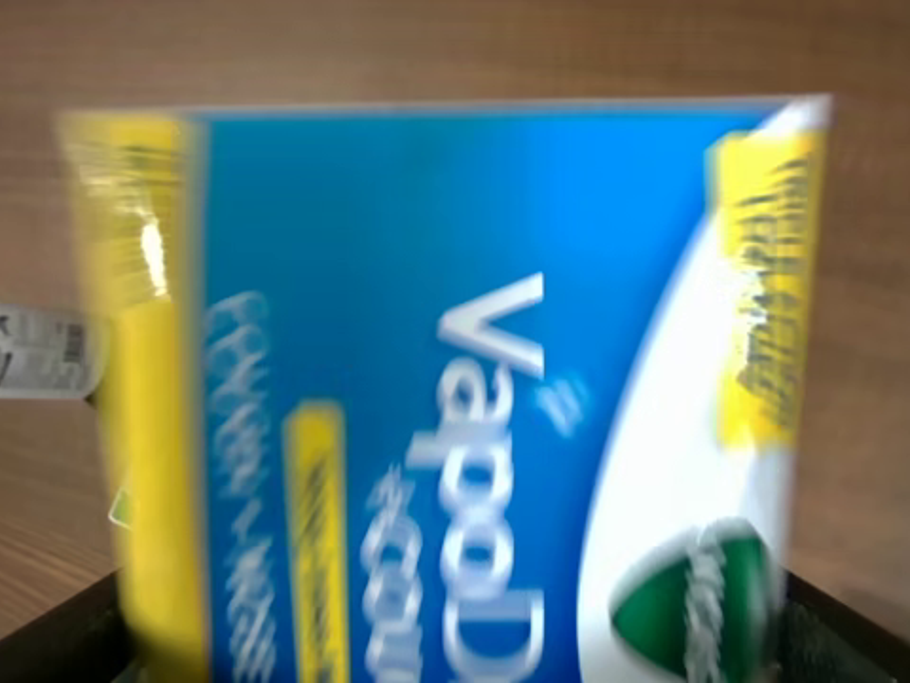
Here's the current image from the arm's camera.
Query: Would you say the bottle is less than 54 cm from the gripper's fingertips?
(A) Yes (B) No
Result: (A) Yes
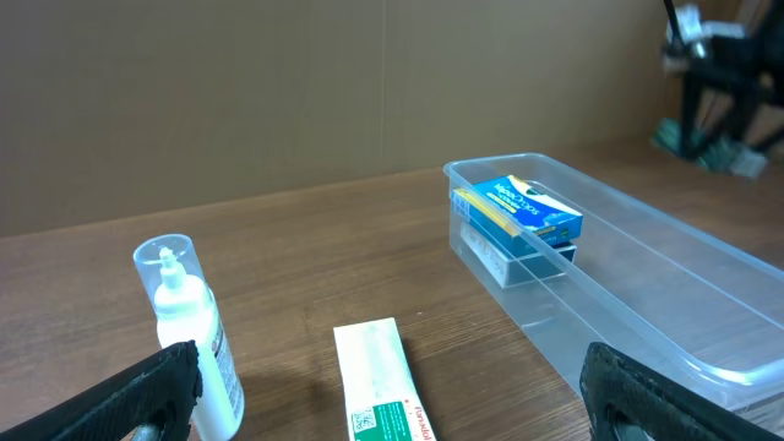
Query: Would you say the bottle is less than 10 cm from the gripper's fingertips?
(A) Yes (B) No
Result: (B) No
